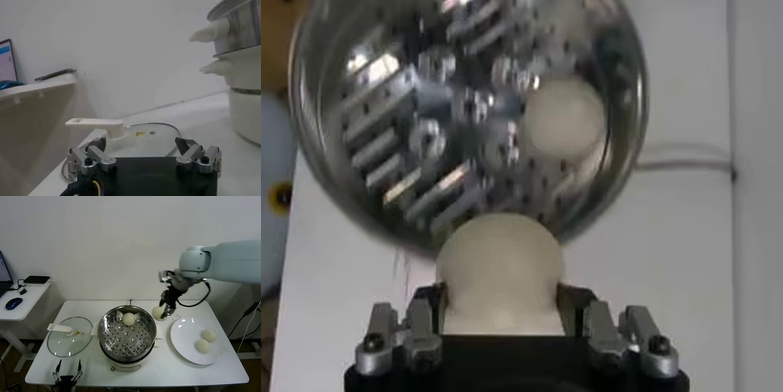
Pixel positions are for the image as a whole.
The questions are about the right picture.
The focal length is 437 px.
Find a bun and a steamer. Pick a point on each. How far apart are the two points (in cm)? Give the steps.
Bun: at (565, 120), depth ≈ 39.2 cm
Steamer: at (339, 29), depth ≈ 40.6 cm
Gap in the image plane ≈ 22.6 cm
Depth gap = 40.6 − 39.2 = 1.4 cm
Total distance = √(gap in the image plane² + depth gap²) = √(22.6² + 1.4²) = 22.6 cm
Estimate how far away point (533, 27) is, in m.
0.44
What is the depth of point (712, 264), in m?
0.59
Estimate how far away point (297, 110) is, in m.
0.33
